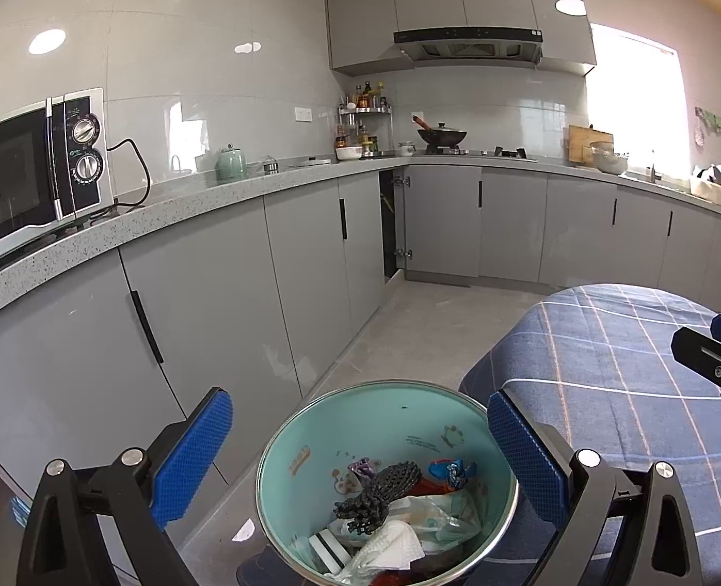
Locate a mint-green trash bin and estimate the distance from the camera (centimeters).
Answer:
(307,449), 30.2 centimeters

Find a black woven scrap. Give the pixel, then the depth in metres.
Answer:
(382, 490), 0.280 metres

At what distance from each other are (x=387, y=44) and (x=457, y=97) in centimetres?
63.3

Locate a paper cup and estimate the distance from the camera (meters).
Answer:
[325, 542], 0.259 meters

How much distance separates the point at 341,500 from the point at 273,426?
1.895 ft

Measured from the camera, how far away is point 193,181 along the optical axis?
1.118 meters

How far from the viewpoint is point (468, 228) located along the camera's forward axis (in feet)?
5.739

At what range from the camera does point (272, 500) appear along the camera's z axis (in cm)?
21.7

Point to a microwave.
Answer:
[13,186]

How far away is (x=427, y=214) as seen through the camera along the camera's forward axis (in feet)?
5.949

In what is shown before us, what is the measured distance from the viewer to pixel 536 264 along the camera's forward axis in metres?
1.662

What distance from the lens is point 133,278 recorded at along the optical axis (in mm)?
441

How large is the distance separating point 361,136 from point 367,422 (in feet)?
7.374

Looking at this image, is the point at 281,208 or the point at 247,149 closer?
the point at 281,208

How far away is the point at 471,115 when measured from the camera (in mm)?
1914

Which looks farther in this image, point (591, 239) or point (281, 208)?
point (591, 239)

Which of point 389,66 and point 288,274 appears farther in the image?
point 389,66

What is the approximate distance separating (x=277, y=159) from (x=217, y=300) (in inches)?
46.86

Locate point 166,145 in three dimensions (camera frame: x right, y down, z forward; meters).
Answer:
(-0.742, -0.571, 0.960)

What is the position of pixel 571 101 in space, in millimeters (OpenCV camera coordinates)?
(1470, -1351, 1558)

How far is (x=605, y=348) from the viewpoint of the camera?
1.012 ft
